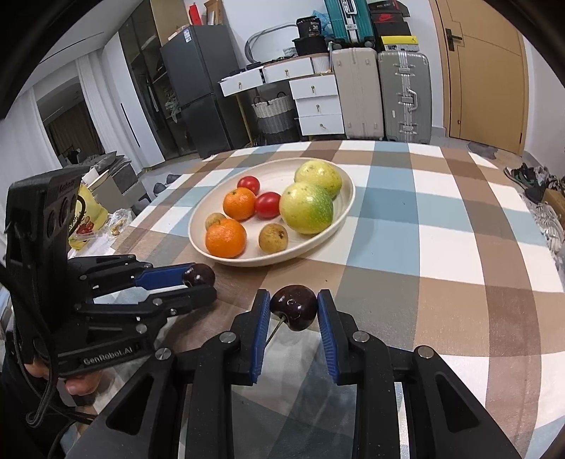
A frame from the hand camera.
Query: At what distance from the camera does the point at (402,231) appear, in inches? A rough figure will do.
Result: 8
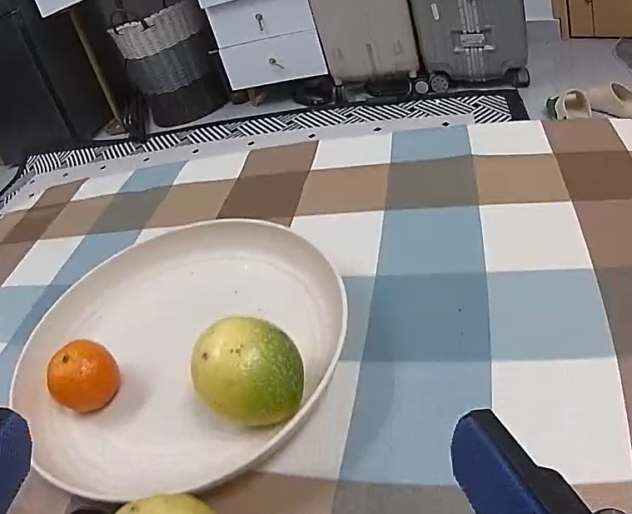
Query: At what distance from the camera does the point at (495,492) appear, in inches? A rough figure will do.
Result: 3
